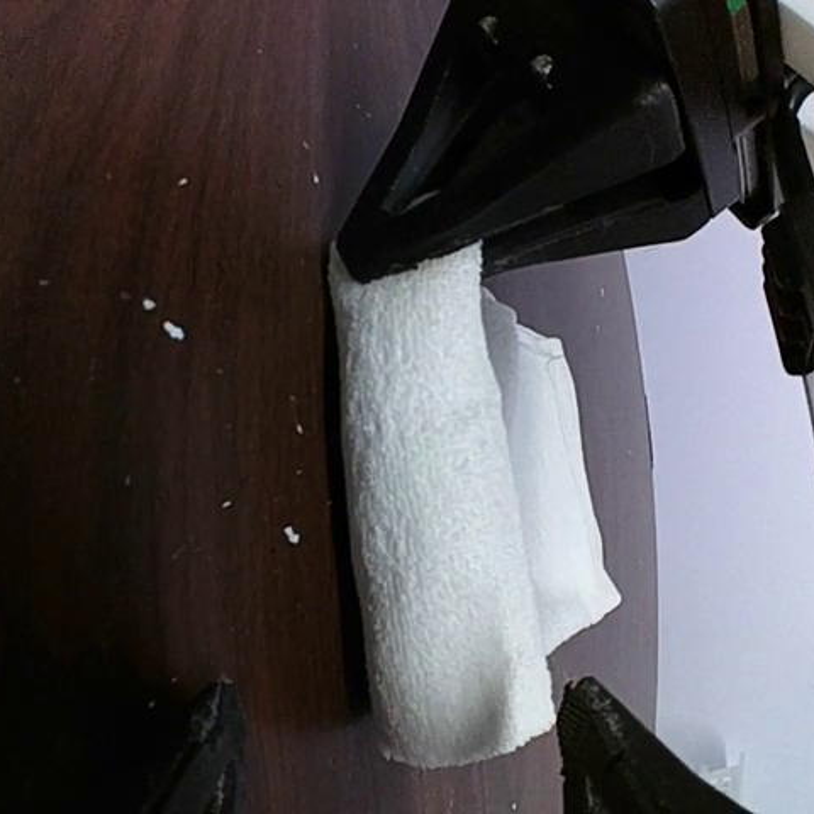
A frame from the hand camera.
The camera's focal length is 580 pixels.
From the wrist camera view, how far is the cream-white terry towel at column 479, row 572 from the fingertips? (Unit: inches) -> Around 1.3 inches, I'd say.
